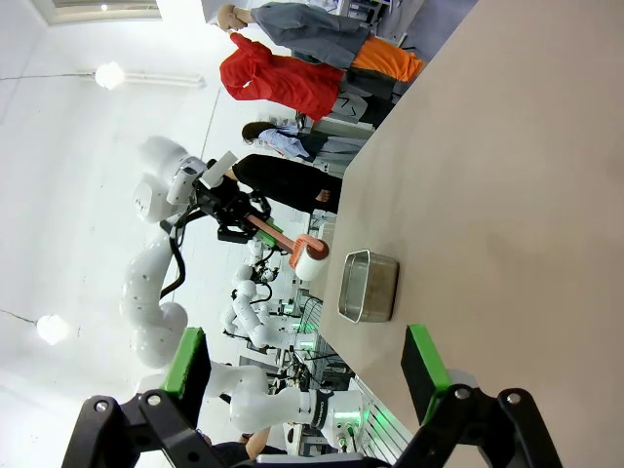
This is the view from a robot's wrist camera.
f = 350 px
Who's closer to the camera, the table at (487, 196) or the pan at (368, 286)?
The table is closer to the camera.
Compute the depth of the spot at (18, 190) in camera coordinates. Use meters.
I'd say 3.421 m.
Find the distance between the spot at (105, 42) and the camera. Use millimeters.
Estimated at 3390 mm.
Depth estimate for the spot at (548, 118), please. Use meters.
The camera is 0.257 m from the spot at (548, 118).
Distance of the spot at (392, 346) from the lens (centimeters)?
Its depth is about 54.2 cm.
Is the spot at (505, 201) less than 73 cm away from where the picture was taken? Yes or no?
yes
